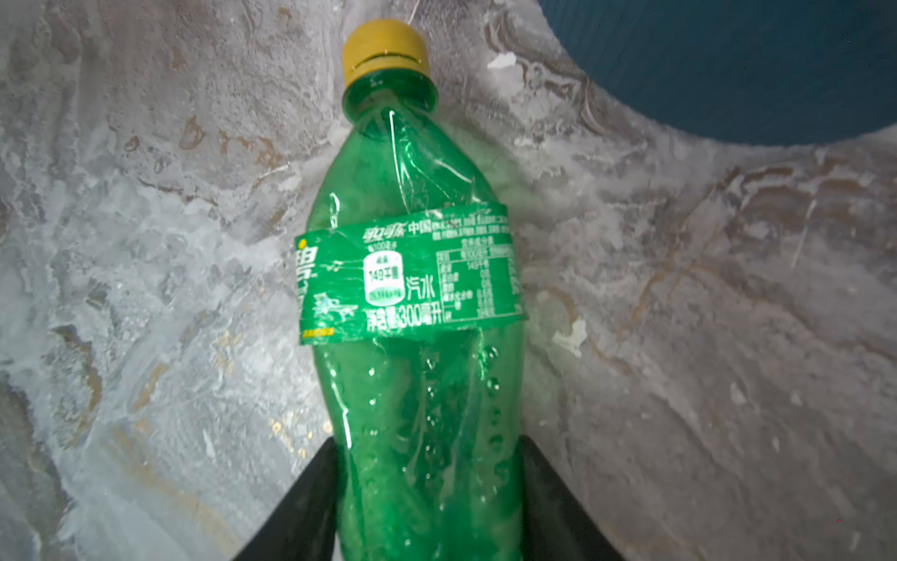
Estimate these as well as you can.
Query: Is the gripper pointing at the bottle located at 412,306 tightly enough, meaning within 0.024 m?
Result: No
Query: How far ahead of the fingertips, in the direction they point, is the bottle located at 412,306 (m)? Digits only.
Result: 0.008
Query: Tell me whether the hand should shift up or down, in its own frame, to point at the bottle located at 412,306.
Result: up
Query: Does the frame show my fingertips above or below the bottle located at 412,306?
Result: Below
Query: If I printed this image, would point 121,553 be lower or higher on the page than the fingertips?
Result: Lower
